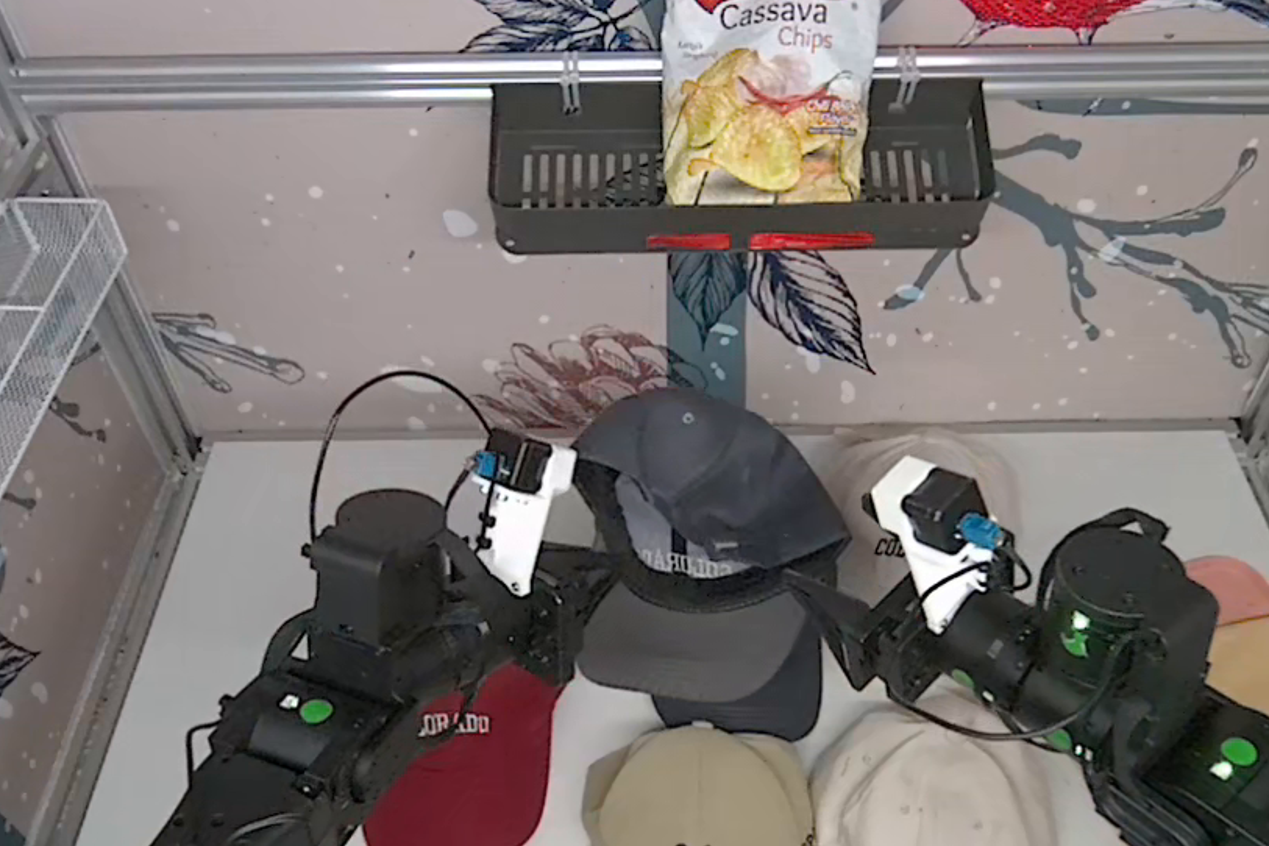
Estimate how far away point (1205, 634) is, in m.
0.507
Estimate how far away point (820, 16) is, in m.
0.856
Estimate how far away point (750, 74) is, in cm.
86.9
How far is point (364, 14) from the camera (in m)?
0.927
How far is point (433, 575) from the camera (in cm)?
59.2
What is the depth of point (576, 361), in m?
1.228
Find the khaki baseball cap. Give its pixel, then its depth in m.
(700, 837), 0.865 m
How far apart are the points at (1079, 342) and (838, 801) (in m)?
0.606
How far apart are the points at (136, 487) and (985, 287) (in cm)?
93.1
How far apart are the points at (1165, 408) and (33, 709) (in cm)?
118.4
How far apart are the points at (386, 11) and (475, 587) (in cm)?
53.9
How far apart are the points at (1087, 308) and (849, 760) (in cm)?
58.8
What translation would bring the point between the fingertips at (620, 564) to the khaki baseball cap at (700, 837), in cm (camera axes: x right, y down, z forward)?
5.7, 21.2, 10.7
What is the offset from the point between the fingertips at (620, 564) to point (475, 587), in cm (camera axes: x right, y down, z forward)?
-8.2, 1.1, -9.0
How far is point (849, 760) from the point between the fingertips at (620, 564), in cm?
28.5
